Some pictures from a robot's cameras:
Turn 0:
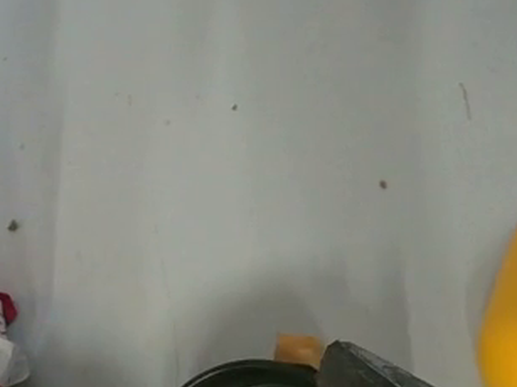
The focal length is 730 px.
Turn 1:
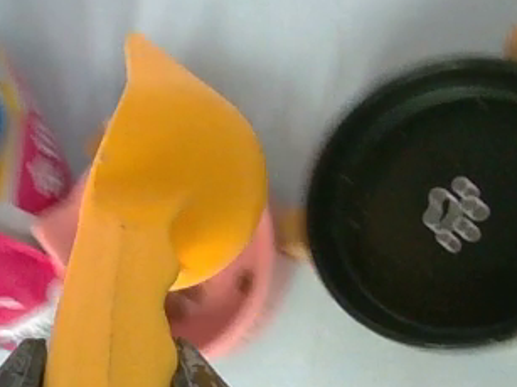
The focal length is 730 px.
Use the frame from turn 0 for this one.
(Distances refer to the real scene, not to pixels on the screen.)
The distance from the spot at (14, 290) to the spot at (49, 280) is 3.4 cm.
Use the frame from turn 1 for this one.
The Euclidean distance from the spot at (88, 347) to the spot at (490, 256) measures 26.9 cm.
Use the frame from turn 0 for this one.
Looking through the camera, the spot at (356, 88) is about 48.5 cm away.
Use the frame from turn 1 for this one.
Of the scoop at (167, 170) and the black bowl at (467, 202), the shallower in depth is the scoop.
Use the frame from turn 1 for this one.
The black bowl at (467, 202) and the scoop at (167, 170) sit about 21.8 cm from each other.
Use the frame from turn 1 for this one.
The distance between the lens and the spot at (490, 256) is 35.0 cm.
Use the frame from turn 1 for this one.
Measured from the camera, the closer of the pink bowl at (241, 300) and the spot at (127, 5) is the pink bowl at (241, 300).
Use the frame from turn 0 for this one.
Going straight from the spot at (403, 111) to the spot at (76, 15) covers 31.0 cm.
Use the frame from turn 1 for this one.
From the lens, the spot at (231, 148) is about 19.0 cm away.
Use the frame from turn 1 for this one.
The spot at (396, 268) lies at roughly 36.5 cm from the camera.
